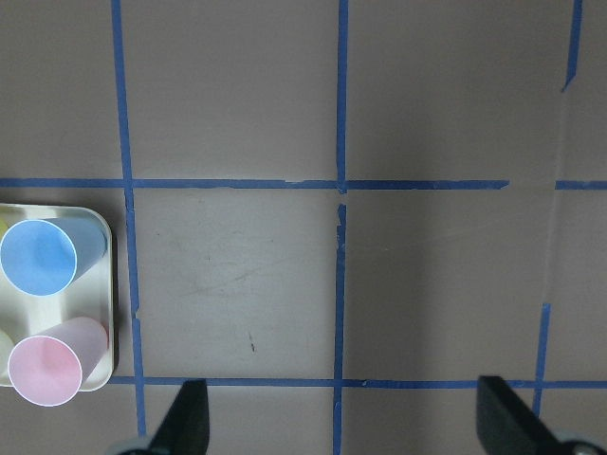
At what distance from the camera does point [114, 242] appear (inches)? Approximately 20.0 inches
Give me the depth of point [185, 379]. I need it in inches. Approximately 21.1 inches
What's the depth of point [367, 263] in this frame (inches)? Approximately 20.0 inches
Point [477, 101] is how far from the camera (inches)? Approximately 18.7 inches
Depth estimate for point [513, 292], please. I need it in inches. Approximately 20.1 inches
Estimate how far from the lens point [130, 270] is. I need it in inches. Approximately 20.3 inches
